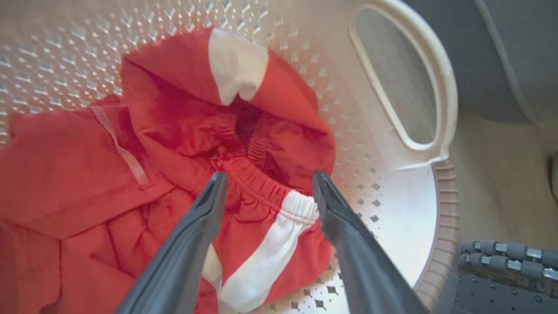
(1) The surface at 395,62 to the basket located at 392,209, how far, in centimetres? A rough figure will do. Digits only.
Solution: 34
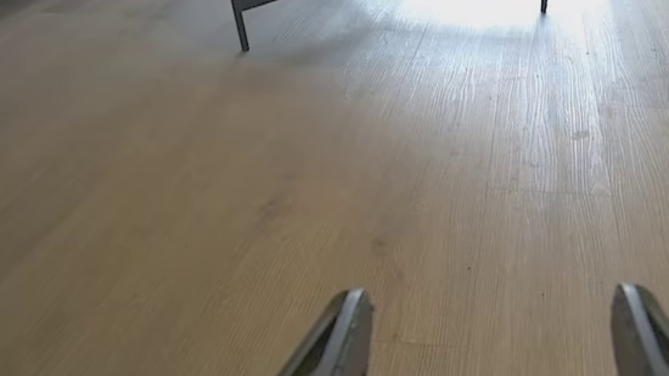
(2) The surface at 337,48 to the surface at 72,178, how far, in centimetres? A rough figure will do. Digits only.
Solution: 56
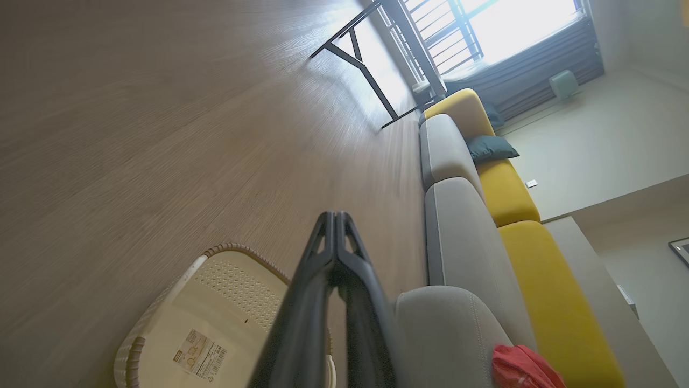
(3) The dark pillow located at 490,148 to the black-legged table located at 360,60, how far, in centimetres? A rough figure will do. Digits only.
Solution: 163
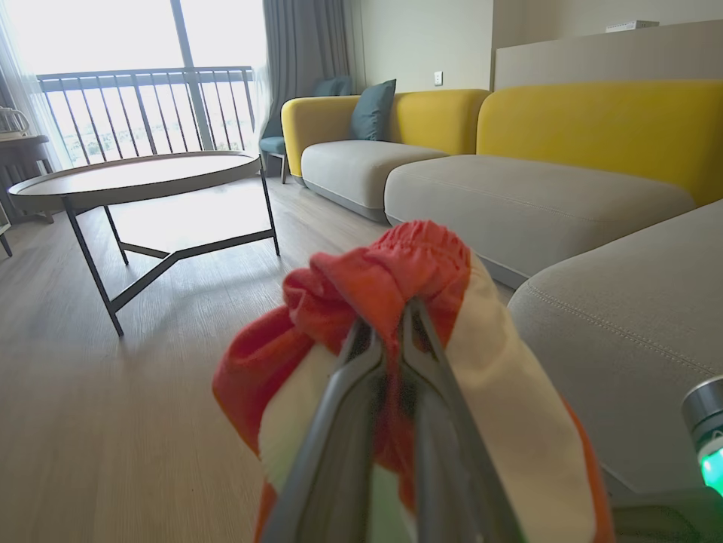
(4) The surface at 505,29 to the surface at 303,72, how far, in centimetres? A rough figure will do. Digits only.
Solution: 195
